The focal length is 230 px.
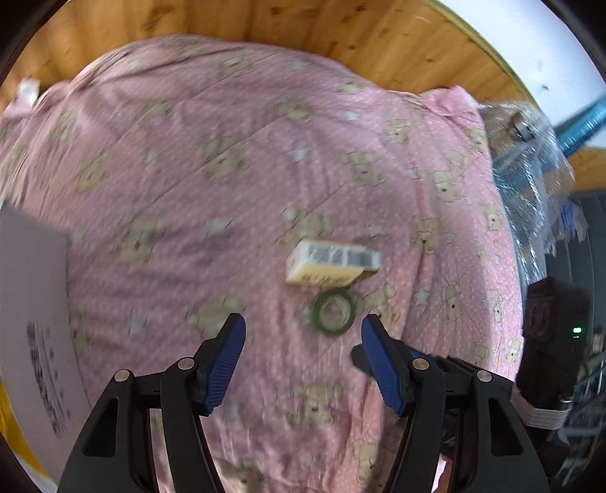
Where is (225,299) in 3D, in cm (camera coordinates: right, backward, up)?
(-7.3, -20.8, -4.1)

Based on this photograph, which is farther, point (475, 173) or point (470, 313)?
point (475, 173)

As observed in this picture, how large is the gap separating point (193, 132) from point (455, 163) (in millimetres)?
431

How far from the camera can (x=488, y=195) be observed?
1.160 feet

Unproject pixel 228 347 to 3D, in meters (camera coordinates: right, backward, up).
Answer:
(-0.032, -0.092, -0.039)

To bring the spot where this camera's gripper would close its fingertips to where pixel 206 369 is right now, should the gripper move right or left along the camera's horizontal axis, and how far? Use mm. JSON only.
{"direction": "left", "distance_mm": 35}

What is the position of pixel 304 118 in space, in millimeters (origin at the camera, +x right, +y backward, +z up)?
(2, -266, 180)

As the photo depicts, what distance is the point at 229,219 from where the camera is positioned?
8.73 inches

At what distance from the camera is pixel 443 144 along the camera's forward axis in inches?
13.43

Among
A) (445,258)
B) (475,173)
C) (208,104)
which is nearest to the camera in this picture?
(208,104)

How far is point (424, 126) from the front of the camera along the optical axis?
336 mm

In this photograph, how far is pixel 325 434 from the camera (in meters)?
0.204

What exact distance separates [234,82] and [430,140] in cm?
33.5

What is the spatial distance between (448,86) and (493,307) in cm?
44.0

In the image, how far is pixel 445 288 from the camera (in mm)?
282

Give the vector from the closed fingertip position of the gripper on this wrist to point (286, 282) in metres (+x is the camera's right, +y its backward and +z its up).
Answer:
(-0.016, -0.094, 0.010)

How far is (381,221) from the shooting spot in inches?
10.72

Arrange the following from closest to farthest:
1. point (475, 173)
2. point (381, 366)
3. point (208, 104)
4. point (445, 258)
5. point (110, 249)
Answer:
point (381, 366)
point (110, 249)
point (208, 104)
point (445, 258)
point (475, 173)

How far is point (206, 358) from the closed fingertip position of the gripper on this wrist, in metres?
0.064

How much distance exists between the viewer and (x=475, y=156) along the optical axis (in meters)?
0.354

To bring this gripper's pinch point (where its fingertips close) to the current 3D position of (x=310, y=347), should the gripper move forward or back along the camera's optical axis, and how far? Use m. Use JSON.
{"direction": "forward", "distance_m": 0.090}

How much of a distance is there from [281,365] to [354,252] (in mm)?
129

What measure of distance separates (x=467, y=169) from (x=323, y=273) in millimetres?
387

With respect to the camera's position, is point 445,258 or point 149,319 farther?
point 445,258

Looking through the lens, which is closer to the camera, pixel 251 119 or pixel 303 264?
pixel 303 264

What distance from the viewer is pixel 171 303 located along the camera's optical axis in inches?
7.55

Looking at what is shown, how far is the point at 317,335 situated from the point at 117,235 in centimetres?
23.4
